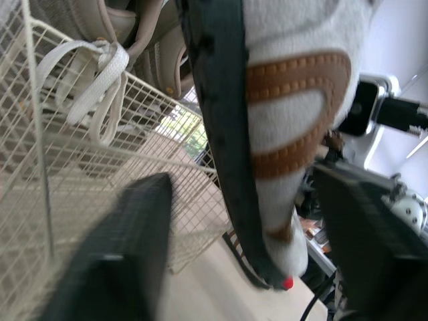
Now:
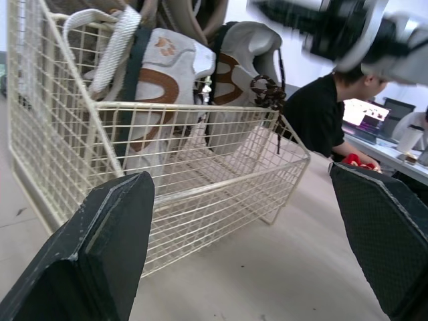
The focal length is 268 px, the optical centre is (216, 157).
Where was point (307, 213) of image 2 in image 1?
[212, 276]
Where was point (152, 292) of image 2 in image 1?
out of view
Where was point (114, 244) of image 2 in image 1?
on the gripper
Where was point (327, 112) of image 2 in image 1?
hidden
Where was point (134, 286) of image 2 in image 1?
on the gripper
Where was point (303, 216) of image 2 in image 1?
[208, 278]
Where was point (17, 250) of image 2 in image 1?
out of view
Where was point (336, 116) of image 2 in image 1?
hidden
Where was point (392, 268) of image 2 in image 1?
on the gripper
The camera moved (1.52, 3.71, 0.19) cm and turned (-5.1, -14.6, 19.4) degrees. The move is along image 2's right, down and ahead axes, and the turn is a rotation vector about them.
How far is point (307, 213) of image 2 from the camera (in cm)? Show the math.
In image 1: (212, 276)
Lens distortion: small
Without the rotation = (212, 276) rotated by (5.1, 14.6, -19.4) degrees = (316, 237)
Parallax in y = 237 - 213 = 24 px
Pixels from centre = 237 - 157 = 80 px
Depth = (focal length * move down - pixels from centre * move ahead) / parallax = (268 * 3.71 - 80 * 0.19) / 24 = (994.28 - 15.2) / 24 = 979.08 / 24 = 40.8 cm
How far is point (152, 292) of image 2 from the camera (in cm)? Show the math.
In image 1: out of view, so can't triangulate
Depth by eye ≈ 21.1 cm
